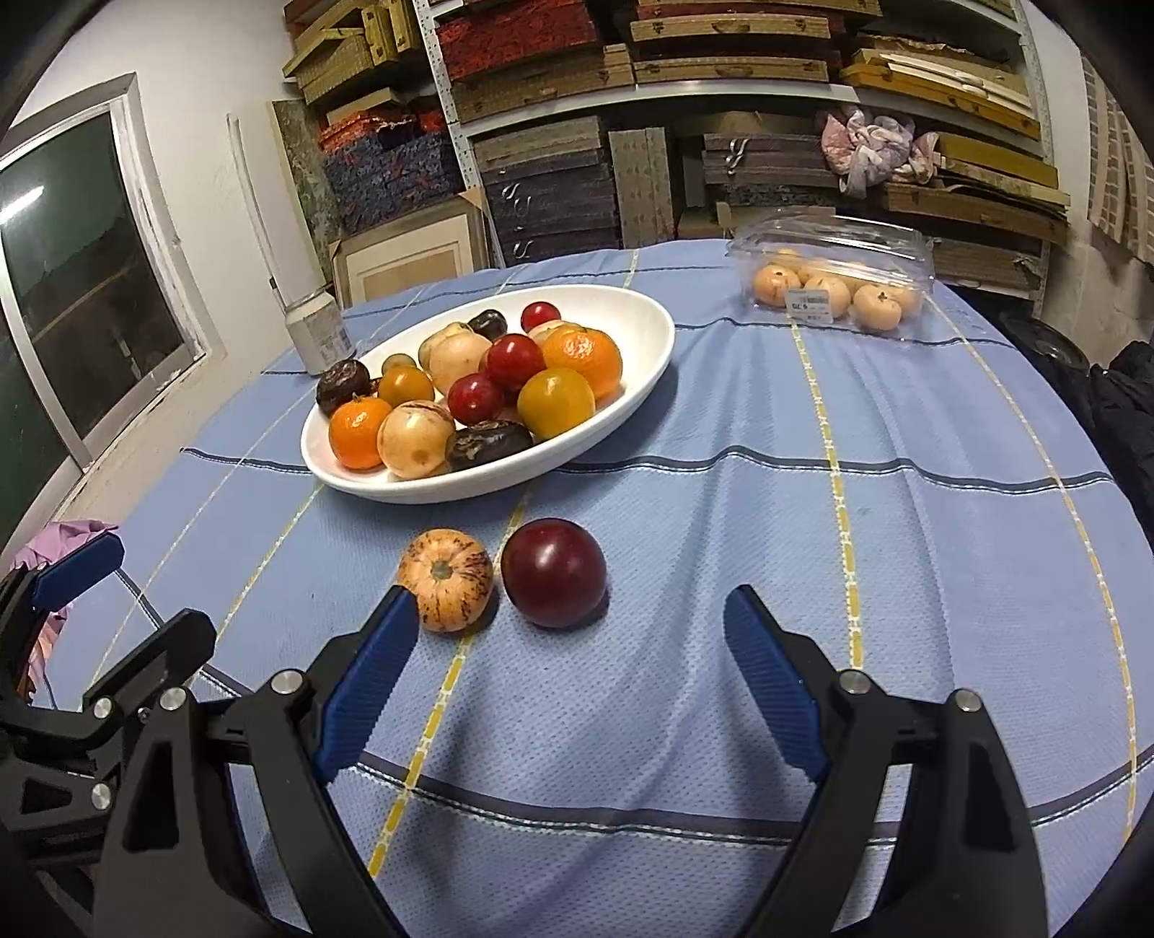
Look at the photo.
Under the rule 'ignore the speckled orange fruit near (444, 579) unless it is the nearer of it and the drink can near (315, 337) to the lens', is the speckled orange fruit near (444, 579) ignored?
no
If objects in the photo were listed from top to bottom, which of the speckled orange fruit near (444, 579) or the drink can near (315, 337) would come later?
the speckled orange fruit
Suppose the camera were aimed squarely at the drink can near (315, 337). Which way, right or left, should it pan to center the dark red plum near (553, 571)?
right
